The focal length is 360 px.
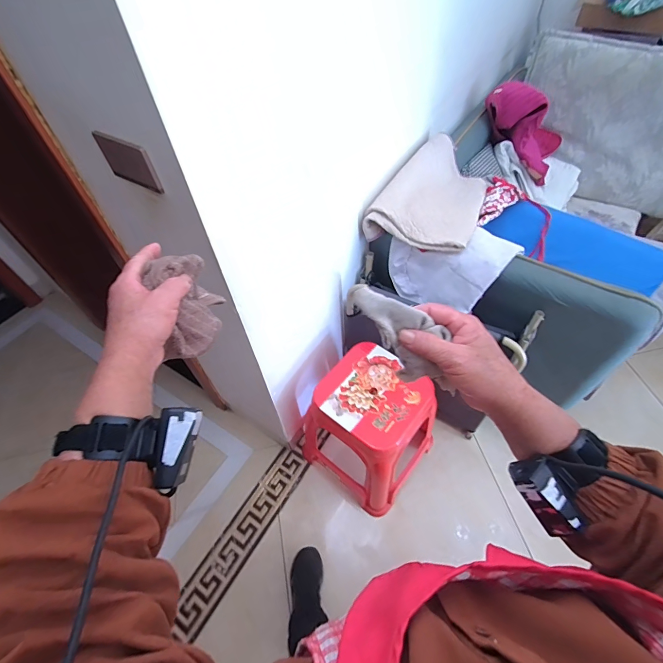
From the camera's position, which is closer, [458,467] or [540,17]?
[458,467]

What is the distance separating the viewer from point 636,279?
3.933 ft

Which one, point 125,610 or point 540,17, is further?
point 540,17

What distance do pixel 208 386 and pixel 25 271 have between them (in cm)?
132.3

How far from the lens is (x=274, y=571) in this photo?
3.934 feet

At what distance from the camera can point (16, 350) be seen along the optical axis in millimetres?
1687

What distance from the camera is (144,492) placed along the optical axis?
0.970ft

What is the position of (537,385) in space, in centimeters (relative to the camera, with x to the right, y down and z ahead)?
(64.8, 16.9, 113.3)

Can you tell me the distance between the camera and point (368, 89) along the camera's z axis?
102.3cm

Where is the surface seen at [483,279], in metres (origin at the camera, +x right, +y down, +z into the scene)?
(0.431, -0.147, 1.021)

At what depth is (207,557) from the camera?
1223mm

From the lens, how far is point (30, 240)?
142.9 centimetres

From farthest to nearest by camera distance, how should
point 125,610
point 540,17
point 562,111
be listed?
point 540,17, point 562,111, point 125,610

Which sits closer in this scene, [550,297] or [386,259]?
[550,297]

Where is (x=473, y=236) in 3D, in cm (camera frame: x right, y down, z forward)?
(40.8, -27.3, 103.4)

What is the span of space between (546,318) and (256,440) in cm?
112.5

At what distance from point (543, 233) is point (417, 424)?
783mm

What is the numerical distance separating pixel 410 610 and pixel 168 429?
0.24m

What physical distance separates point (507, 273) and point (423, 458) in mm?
831

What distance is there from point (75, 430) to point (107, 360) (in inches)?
2.48

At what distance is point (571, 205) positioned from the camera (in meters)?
1.66

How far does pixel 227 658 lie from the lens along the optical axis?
1066 millimetres

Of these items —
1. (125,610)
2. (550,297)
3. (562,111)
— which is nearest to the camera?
(125,610)
